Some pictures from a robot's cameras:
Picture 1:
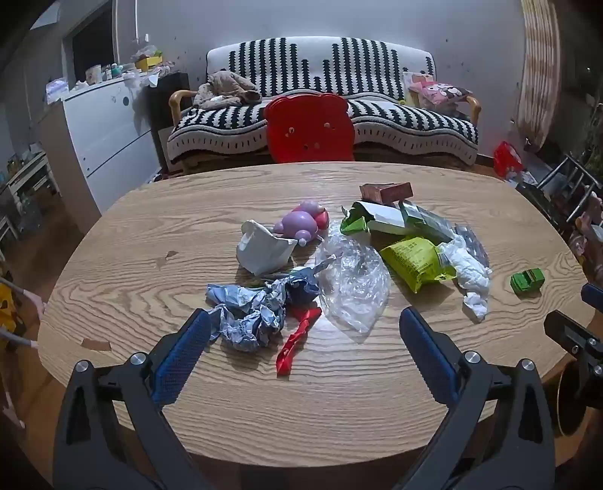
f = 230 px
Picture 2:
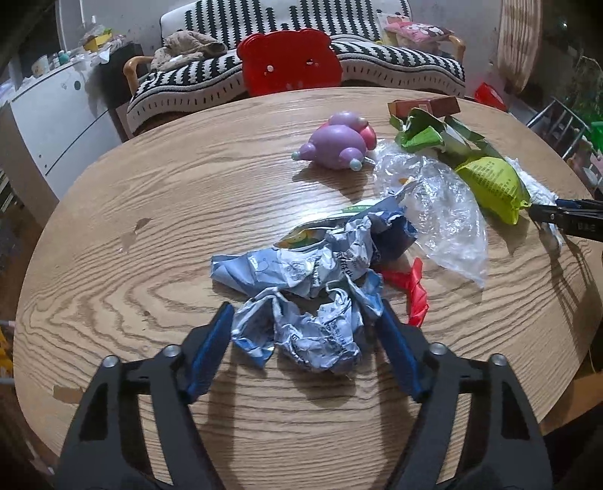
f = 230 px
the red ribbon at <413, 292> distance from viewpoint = 4.7 in
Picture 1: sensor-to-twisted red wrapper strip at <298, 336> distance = 8.1 in
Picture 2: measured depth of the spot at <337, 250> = 4.9 in
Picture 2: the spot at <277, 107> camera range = 12.2 in
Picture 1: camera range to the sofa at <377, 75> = 45.6 in
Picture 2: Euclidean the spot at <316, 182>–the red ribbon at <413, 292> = 4.8 in
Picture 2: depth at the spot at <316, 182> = 7.7 in
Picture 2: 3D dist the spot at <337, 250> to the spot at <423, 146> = 4.9 in
